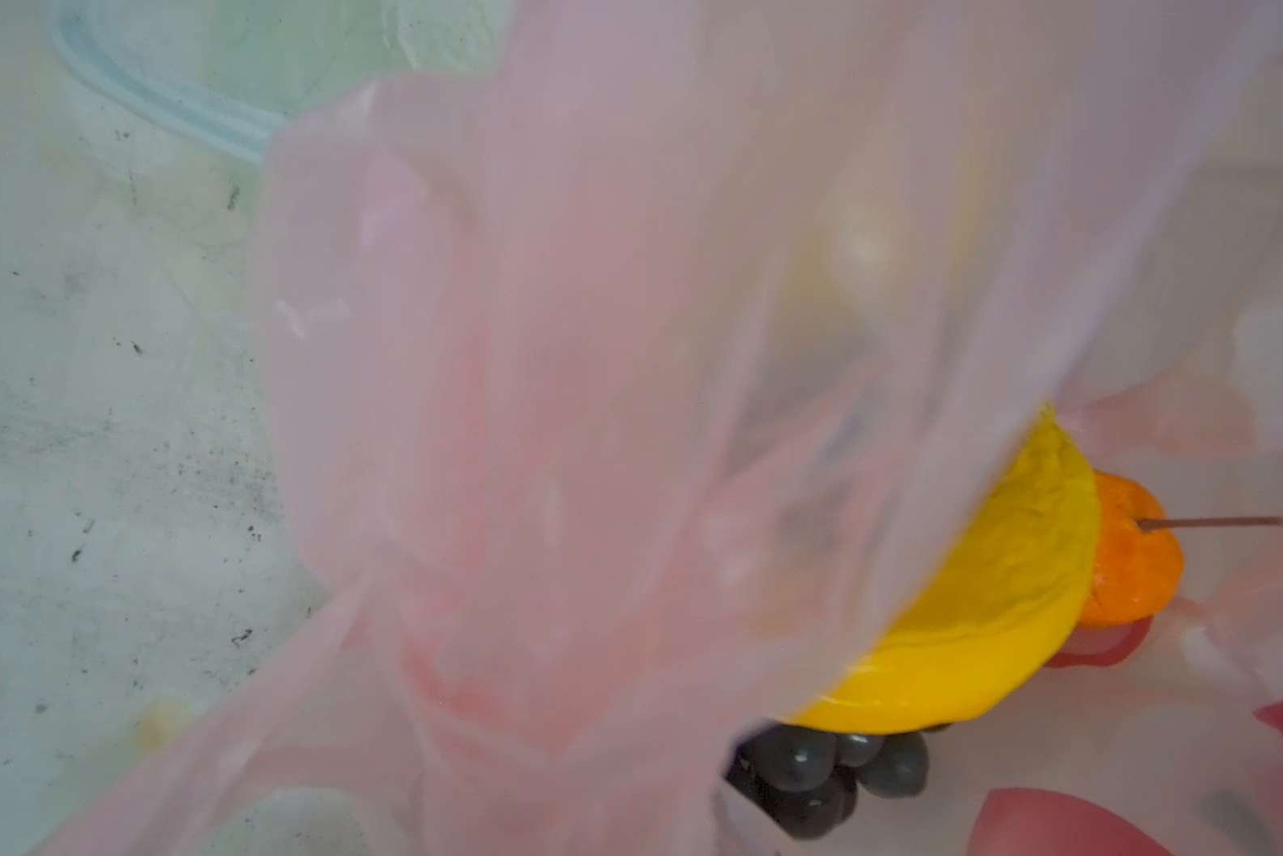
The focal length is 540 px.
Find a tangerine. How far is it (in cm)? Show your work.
Pixel: (1131, 569)
Endpoints: (1127, 623), (1143, 487)
Size in the image = √((1143 - 1127)² + (623 - 487)²) = 137 px
Real size ≈ 4.2 cm
Distance from the camera = focal length · real size / size in the image = 540 · 4.2 / 137 = 16.6 cm
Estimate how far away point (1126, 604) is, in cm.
17.0
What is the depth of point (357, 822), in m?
0.143
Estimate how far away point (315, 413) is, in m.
0.167
